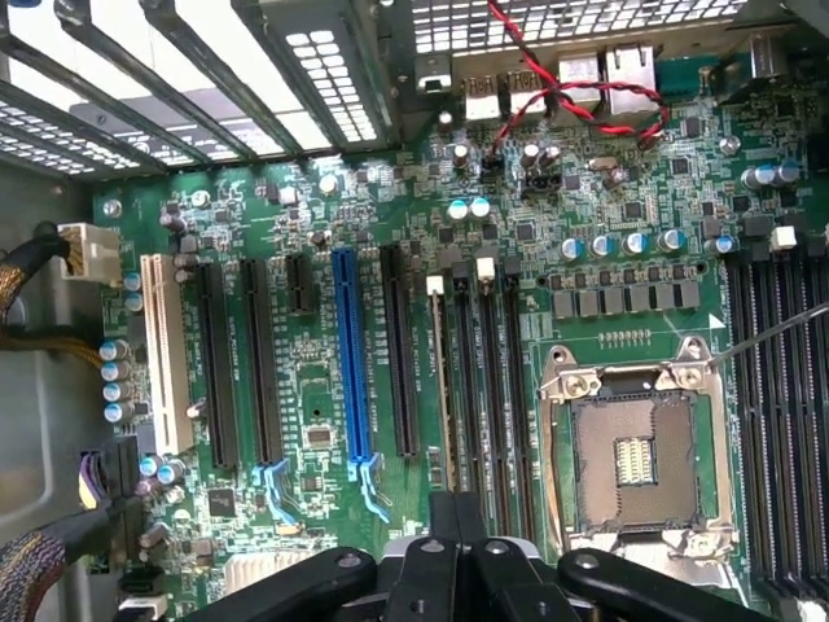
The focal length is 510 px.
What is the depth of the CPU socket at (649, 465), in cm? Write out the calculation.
Real size ≈ 7.8 cm
Edges: (543, 472), (729, 460)
Apparent size = √((729 - 543)² + (472 - 460)²) = 186 px
Depth = focal length · real size / apparent size = 510 · 7.8 / 186 = 21.4 cm
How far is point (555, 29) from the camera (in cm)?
17.5
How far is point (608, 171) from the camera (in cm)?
21.6
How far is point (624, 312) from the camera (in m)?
0.216
